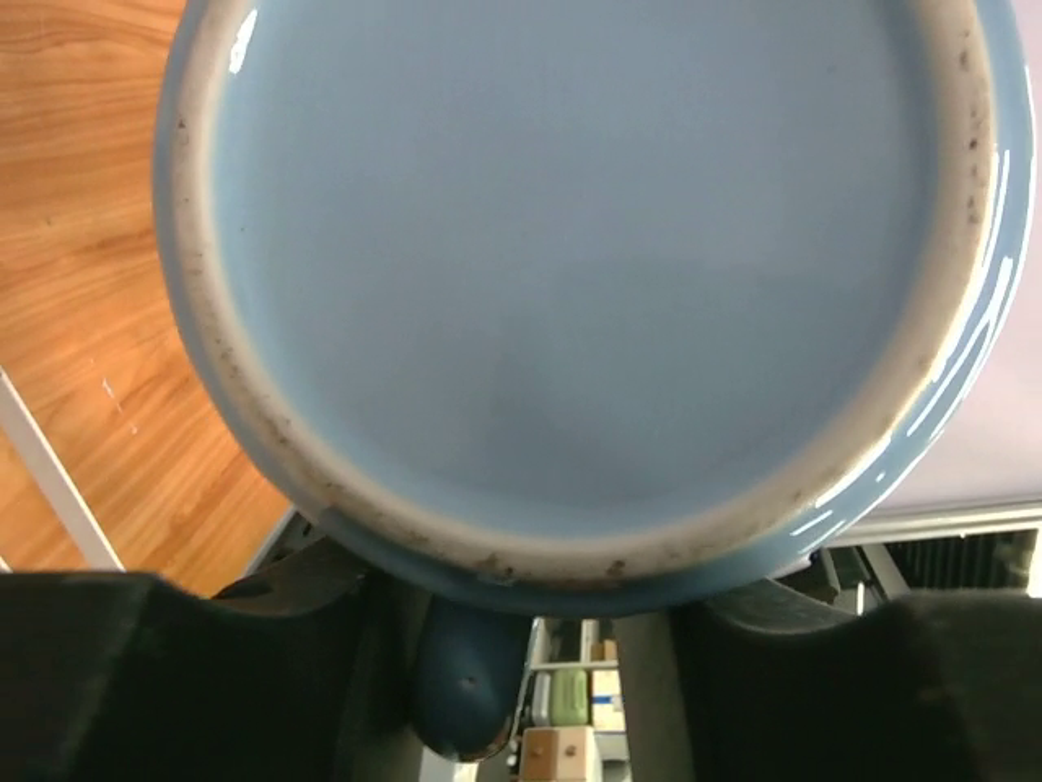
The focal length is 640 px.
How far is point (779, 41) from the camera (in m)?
0.071
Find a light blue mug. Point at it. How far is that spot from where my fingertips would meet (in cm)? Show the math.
Where the fingertips would meet: at (527, 475), depth ≈ 14.9 cm
Light blue mug: at (583, 302), depth ≈ 7.1 cm
Ahead = object depth − fingertip depth = 7.1 − 14.9 = -7.8 cm
Right of the fingertips ≈ 0.7 cm
Down from the fingertips ≈ -2.9 cm
Total distance = √(ahead² + right² + down²) = √((-7.8)² + 0.7² + (-2.9)²) = 8.4 cm
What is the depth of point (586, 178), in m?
0.073
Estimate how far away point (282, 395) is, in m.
0.076
